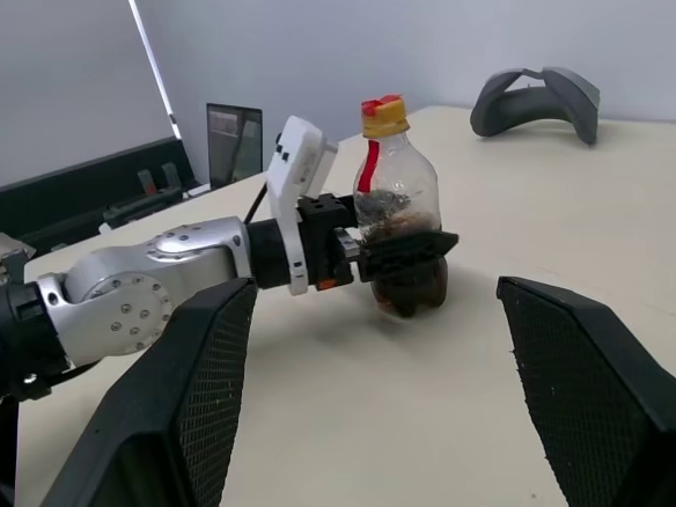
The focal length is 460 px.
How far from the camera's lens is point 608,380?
65mm

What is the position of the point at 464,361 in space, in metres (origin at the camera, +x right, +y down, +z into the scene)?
(0.082, 0.071, 0.299)

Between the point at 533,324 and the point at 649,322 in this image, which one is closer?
the point at 533,324

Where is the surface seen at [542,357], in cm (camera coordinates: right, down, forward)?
(3.8, 1.9, 8.5)

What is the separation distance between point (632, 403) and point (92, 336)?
266mm

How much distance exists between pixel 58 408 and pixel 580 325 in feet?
1.225

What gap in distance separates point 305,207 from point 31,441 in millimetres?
248

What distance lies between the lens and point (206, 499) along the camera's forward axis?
67mm

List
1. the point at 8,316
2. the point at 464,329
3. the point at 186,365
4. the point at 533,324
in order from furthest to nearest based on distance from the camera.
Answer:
the point at 464,329 → the point at 8,316 → the point at 533,324 → the point at 186,365

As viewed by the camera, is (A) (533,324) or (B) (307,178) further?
(B) (307,178)

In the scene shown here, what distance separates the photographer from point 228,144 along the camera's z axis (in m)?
0.969

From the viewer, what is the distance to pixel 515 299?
0.317ft

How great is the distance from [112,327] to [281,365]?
0.390 ft

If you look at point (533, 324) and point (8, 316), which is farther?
point (8, 316)

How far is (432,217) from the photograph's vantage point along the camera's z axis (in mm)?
319

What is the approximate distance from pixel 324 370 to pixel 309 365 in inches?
0.53

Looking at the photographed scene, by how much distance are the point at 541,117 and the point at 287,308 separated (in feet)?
1.591

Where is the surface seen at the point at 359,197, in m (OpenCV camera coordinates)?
(0.014, -0.039, 0.316)

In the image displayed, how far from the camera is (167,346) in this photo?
0.068 metres

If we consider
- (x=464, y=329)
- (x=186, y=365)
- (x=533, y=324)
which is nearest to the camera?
(x=186, y=365)

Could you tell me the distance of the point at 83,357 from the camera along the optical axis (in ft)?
0.848

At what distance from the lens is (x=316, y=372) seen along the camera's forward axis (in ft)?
1.040

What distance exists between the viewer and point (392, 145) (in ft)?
0.977
